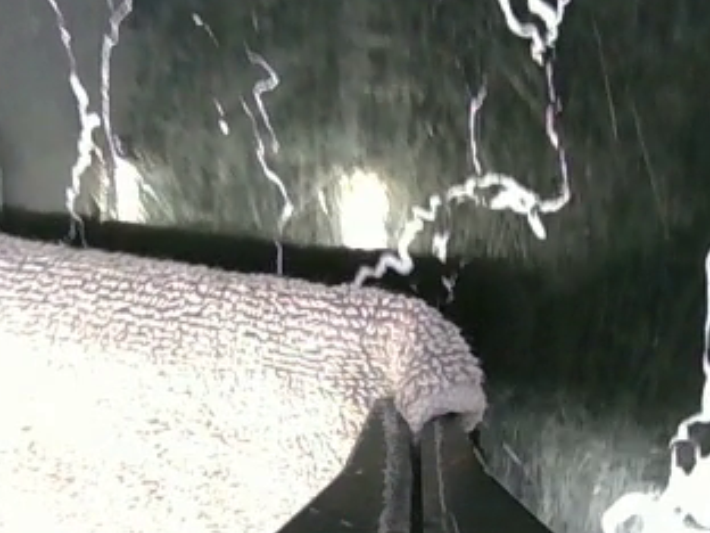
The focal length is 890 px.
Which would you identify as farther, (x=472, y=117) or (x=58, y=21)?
(x=58, y=21)

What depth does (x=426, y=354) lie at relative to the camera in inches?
5.59

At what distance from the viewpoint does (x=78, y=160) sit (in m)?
0.181

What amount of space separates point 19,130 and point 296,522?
123 millimetres

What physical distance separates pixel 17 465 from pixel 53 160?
0.205 ft

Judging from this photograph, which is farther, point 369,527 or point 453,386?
point 453,386

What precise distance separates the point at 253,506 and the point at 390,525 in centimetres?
8.4

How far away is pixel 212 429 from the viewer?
167 millimetres

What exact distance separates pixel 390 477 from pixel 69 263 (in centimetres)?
9.4

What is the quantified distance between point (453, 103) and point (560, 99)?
0.71 inches

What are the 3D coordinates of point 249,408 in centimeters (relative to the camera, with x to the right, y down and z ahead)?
(-1.9, 2.6, 16.2)

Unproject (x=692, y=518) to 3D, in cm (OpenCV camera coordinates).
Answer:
(6.0, 4.5, 15.2)

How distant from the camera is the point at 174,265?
0.171 m

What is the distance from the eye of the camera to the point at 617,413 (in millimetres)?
152

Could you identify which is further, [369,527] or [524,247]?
[524,247]

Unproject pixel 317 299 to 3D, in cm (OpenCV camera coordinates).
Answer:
(-0.6, 0.6, 15.5)

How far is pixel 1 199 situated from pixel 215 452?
2.81 inches

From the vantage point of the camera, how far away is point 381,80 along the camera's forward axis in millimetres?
154

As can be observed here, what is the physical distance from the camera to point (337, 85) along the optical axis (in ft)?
0.516

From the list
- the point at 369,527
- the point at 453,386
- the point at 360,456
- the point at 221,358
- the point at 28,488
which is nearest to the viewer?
the point at 369,527

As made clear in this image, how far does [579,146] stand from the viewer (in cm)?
14.4

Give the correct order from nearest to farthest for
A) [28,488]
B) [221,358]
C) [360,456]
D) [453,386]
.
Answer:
[360,456] → [453,386] → [221,358] → [28,488]

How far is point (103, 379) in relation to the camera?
0.563 ft
